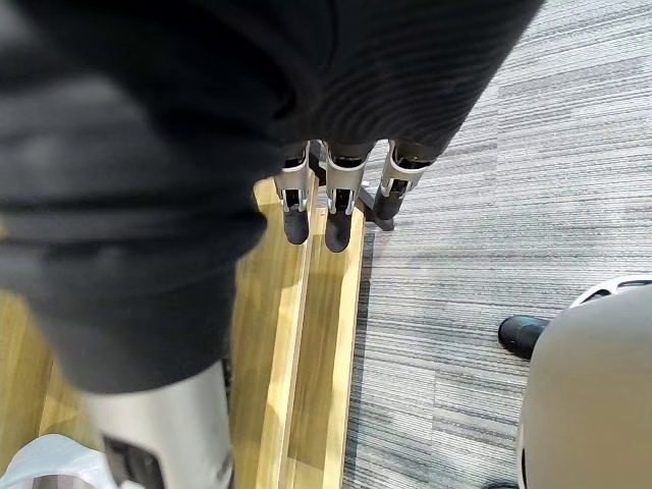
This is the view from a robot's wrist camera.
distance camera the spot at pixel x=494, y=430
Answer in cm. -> 48.3 centimeters from the camera.
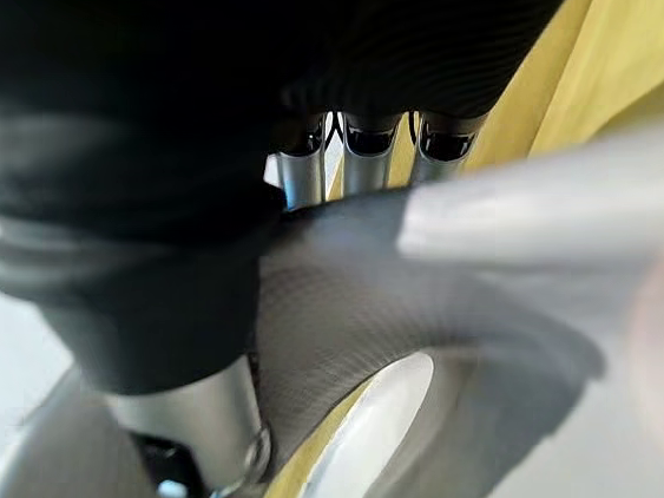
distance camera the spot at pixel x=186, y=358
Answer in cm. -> 5.9 centimeters from the camera.
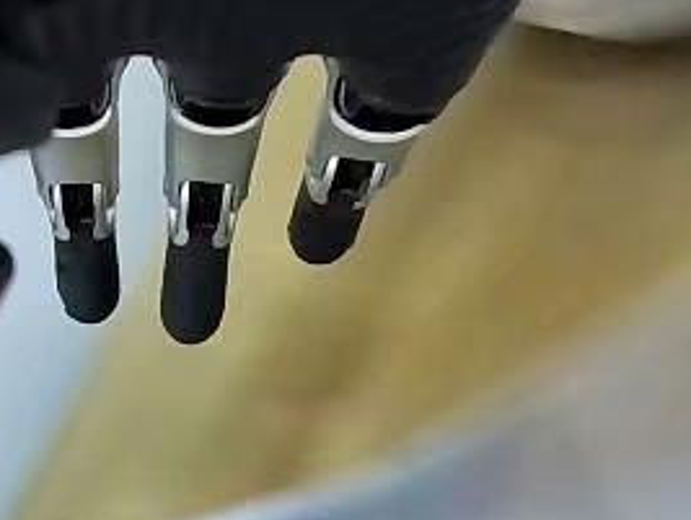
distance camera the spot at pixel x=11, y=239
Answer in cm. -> 22.2 centimeters from the camera.
